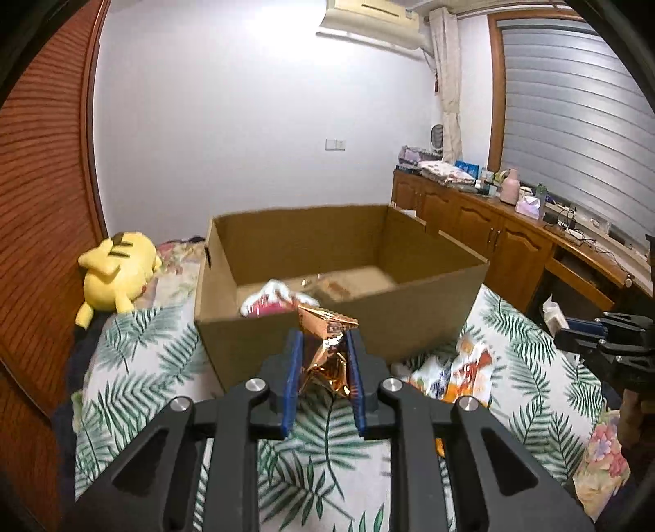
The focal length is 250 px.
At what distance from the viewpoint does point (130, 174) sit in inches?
53.55

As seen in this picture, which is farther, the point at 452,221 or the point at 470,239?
the point at 452,221

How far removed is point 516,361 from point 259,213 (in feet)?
1.452

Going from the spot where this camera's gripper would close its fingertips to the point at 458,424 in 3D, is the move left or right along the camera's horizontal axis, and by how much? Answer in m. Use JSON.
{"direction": "right", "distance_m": 0.041}

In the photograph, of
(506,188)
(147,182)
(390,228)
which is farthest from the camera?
(147,182)

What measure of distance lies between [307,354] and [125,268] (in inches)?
34.77

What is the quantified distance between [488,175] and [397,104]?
3.285 feet

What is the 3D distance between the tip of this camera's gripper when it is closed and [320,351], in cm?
1.9

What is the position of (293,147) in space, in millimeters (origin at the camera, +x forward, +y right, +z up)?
(1752, -249, 950)

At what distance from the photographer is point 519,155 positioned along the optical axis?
1294 mm

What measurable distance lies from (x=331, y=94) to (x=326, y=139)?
1.274ft

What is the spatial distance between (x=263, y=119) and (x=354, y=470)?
1955mm

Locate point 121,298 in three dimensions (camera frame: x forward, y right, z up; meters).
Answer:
(0.592, -0.637, -0.084)

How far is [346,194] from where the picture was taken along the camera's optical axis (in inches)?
83.17

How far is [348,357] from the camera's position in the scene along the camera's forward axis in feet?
0.333

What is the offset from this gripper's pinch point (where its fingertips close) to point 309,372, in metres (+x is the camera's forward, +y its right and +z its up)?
(-0.022, -0.007, -0.011)

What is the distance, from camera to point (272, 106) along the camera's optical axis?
1526 mm

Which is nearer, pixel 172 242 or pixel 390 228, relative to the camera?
pixel 390 228

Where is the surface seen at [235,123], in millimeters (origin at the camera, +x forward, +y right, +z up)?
(1501, -649, 1067)

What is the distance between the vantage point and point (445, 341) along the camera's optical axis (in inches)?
11.84

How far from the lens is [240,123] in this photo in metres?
1.516

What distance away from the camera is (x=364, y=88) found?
5.425 feet

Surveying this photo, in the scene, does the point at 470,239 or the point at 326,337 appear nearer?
the point at 326,337

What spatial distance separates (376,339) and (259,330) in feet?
0.373

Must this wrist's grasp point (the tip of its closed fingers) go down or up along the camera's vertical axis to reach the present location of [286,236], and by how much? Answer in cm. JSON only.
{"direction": "up", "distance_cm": 9.1}

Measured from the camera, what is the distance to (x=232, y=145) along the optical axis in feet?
5.174

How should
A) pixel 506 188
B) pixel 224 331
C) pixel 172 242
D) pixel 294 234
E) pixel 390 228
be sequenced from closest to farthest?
pixel 224 331 < pixel 294 234 < pixel 390 228 < pixel 172 242 < pixel 506 188
